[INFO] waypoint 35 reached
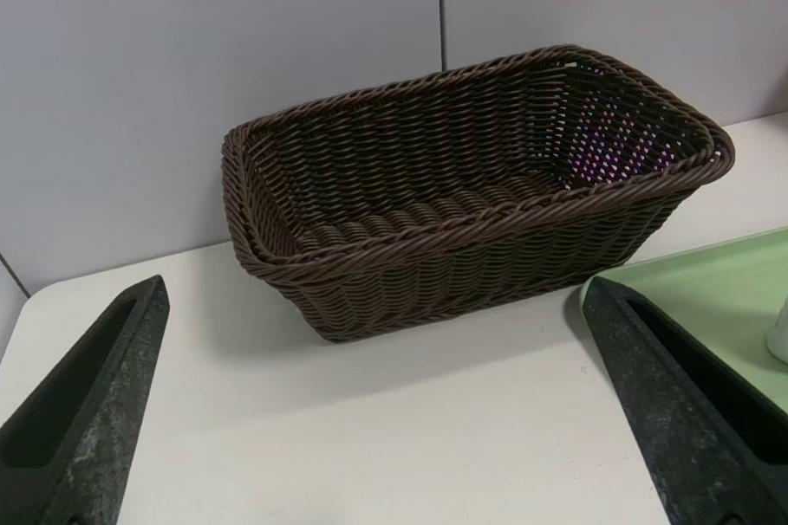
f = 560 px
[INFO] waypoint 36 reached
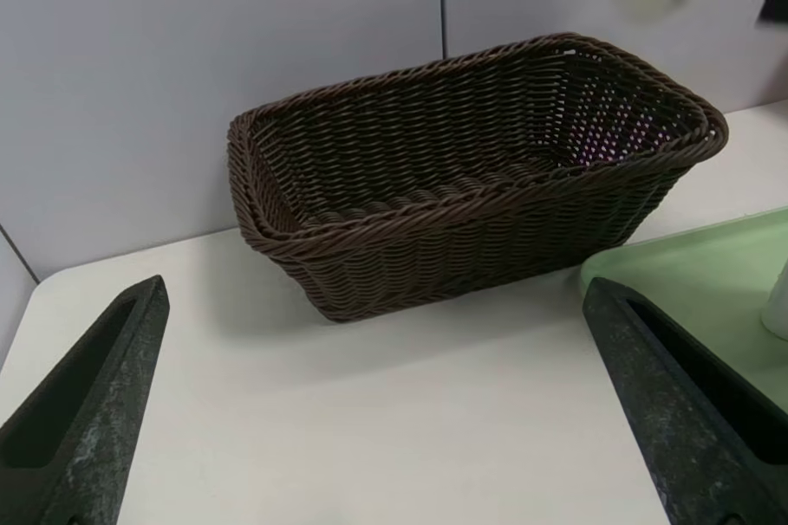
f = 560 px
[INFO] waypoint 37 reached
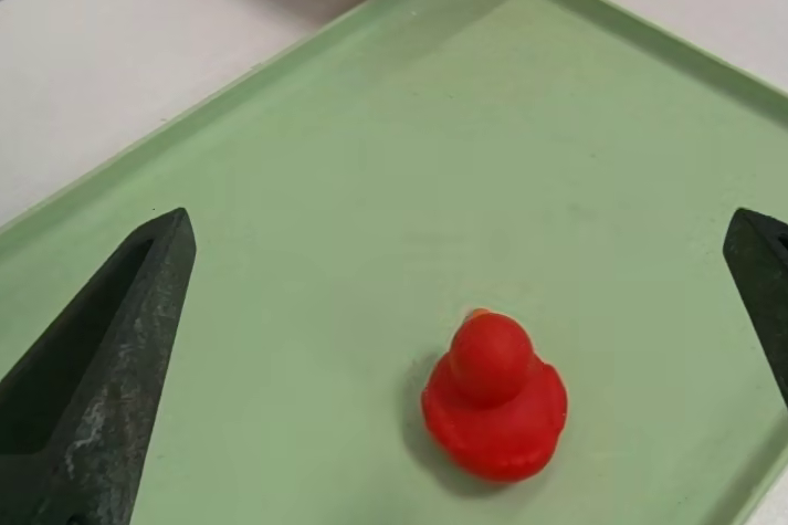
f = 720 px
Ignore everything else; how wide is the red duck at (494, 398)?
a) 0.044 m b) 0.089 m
a
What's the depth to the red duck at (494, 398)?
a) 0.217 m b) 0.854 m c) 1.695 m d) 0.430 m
a
